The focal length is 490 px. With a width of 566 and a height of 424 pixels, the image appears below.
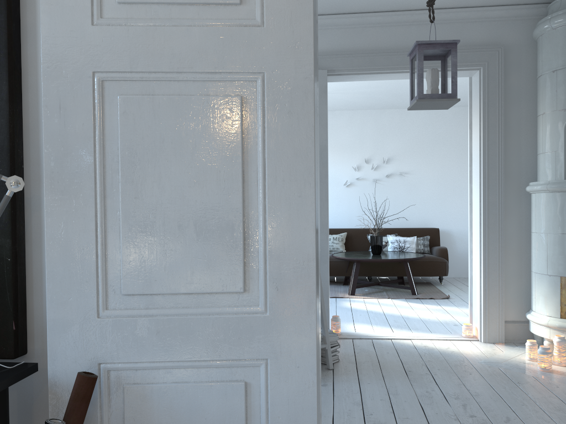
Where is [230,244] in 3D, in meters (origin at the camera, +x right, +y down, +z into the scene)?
(-0.13, 0.06, 1.22)

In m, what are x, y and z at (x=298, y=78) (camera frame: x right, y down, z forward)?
(0.04, -0.36, 1.22)

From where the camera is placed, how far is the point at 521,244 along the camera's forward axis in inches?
164

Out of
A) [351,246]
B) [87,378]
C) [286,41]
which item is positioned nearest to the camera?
[87,378]

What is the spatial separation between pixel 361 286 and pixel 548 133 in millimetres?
3441

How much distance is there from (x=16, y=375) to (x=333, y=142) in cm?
742

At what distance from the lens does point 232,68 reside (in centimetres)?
121

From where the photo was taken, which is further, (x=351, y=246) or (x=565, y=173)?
(x=351, y=246)

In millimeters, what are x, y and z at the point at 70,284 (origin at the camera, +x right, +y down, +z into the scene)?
(-522, 156, 1203)

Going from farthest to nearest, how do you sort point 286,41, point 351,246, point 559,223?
point 351,246
point 559,223
point 286,41

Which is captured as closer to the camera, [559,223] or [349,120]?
[559,223]

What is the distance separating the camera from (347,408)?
282 cm

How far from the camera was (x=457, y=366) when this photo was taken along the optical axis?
3546mm

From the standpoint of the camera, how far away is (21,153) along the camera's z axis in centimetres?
138

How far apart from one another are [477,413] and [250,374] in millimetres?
2019

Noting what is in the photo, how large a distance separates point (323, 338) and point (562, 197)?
2.05 m

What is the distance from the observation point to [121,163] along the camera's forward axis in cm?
120

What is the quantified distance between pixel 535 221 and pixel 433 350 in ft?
4.28

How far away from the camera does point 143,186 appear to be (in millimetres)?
1209

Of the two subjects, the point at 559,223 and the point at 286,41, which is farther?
the point at 559,223

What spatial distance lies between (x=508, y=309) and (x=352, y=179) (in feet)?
14.3

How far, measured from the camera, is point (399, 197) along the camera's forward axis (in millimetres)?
8153

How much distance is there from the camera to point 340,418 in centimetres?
269
